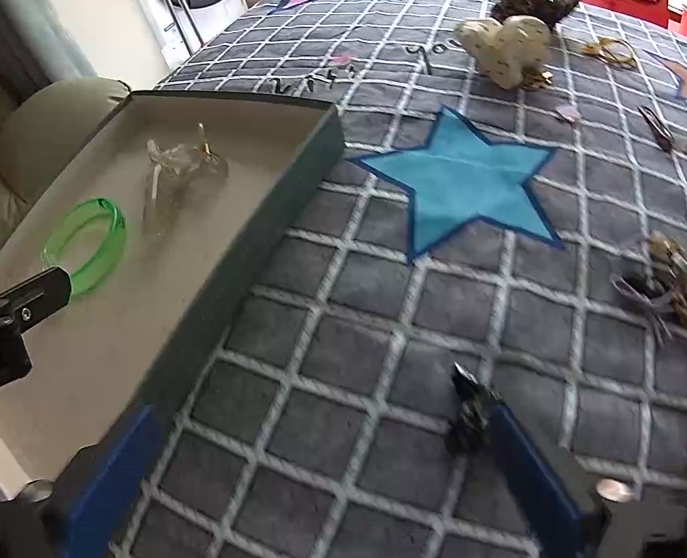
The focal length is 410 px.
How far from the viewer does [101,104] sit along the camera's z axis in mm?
503

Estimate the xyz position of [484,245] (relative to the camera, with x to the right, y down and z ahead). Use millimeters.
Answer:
(74, -18, 208)

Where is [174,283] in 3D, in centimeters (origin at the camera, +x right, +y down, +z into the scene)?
(-9.6, 0.2, 22.2)

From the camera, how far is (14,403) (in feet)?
0.644

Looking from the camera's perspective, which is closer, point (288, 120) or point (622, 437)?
point (622, 437)

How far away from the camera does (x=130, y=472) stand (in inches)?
3.30

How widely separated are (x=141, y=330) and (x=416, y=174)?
0.606 ft

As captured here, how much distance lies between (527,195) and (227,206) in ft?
0.596

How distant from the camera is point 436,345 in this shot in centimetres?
18.4

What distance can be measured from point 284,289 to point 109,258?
121 millimetres

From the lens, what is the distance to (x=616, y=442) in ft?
0.473

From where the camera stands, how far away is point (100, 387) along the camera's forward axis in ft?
0.637

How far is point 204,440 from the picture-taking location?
0.574ft

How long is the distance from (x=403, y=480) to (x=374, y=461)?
0.015 meters

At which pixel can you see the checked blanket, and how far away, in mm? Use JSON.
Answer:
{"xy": [334, 369], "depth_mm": 185}

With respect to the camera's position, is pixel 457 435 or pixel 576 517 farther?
pixel 457 435

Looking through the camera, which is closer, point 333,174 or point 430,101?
point 333,174

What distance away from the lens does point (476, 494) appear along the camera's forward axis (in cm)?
14.6
